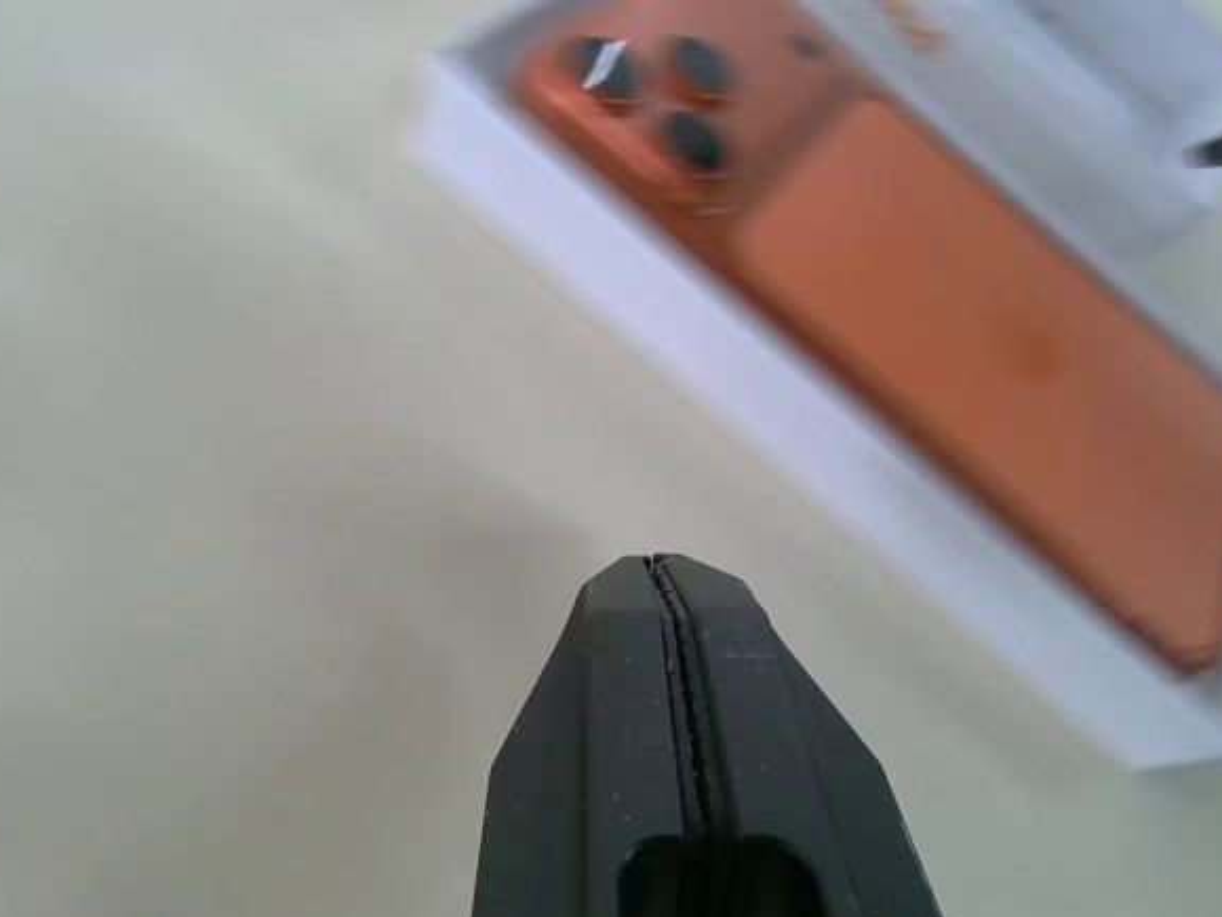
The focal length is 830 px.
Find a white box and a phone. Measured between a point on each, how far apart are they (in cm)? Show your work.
White box: at (605, 251), depth ≈ 13.9 cm
Phone: at (732, 116), depth ≈ 14.1 cm
Gap across the image ≈ 3.3 cm
Depth gap = 14.1 − 13.9 = 0.2 cm
Distance = √(gap across the image² + depth gap²) = √(3.3² + 0.2²) = 3.3 cm
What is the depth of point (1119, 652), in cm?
13.4
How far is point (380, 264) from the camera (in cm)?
13.7
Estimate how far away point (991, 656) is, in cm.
14.9
